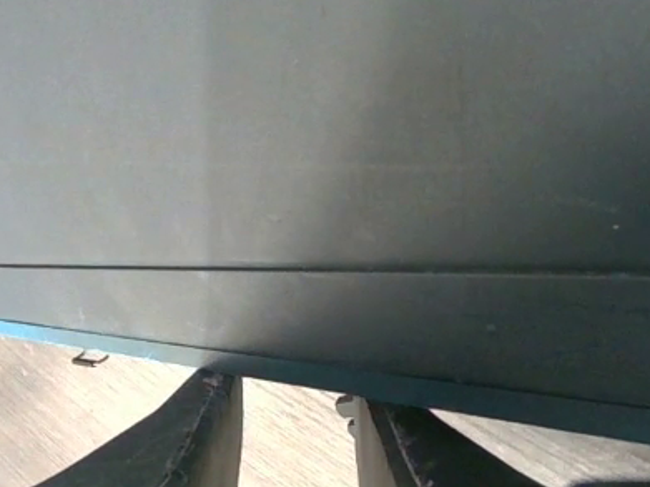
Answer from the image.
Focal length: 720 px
For this photo, is the point at (49,398) or the point at (32,231) closer to the camera? I'd say the point at (32,231).
quick q: the point at (438,464) under 4.6 centimeters from the cam? No
So how far away from us is the point at (245,34) in this picture in cm? Round it. Its depth is about 9 centimeters.
Depth estimate for the point at (44,167), please. In cm, please. Round it. Close to 13 centimeters.
How far is the point at (391,348) from me, looking through this camera in cm? Round it. Its depth is about 10 centimeters.
Let me know the depth of the point at (454,403). In cm, please. Round it. That's 9 centimeters.
What's the distance between the point at (245,34) and the point at (391,348) in cm? Round it. I get 4 centimeters.
